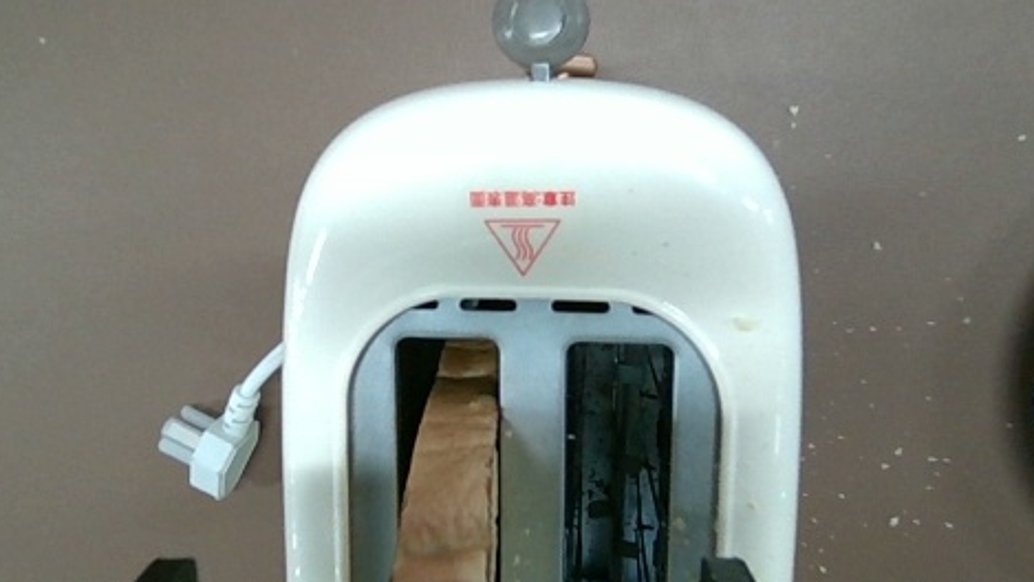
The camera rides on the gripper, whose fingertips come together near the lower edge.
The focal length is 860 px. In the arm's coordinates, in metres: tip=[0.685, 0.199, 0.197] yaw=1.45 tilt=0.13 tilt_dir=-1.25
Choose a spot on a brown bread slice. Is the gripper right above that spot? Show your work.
Brown bread slice: at (448, 565)
Where the gripper would land: (451, 577)
Offset right in the image ≈ 0.000 m
Offset up in the image ≈ 0.005 m
Image right, in the arm's axes = (cos(yaw), sin(yaw)) = (cos(1.45), sin(1.45)) = (0.121, 0.993)
Image up, in the arm's axes = (-sin(yaw), cos(yaw)) = (-0.993, 0.121)
Move = offset right × image right + offset up × image up = 0.000 × (0.121, 0.993) + 0.005 × (-0.993, 0.121) = (-0.005, 0.001) m
New position = tip + move = (0.685, 0.199) + (-0.005, 0.001) = (0.680, 0.200) m
Distance to move = √((-0.005)² + 0.001²) = 0.005 m
Lined up (within 0.02 m)? 0.005 < 0.02, so yes
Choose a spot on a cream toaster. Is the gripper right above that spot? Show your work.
Cream toaster: at (539, 378)
Where the gripper would land: (451, 577)
Offset right in the image ≈ 0.013 m
Offset up in the image ≈ 0.026 m
Image right, in the arm's axes = (cos(yaw), sin(yaw)) = (cos(1.45), sin(1.45)) = (0.121, 0.993)
Image up, in the arm's axes = (-sin(yaw), cos(yaw)) = (-0.993, 0.121)
Move = offset right × image right + offset up × image up = 0.013 × (0.121, 0.993) + 0.026 × (-0.993, 0.121) = (-0.024, 0.016) m
New position = tip + move = (0.685, 0.199) + (-0.024, 0.016) = (0.661, 0.215) m
Distance to move = √((-0.024)² + 0.016²) = 0.029 m
Lined up (within 0.02 m)? 0.029 ≥ 0.02, so no
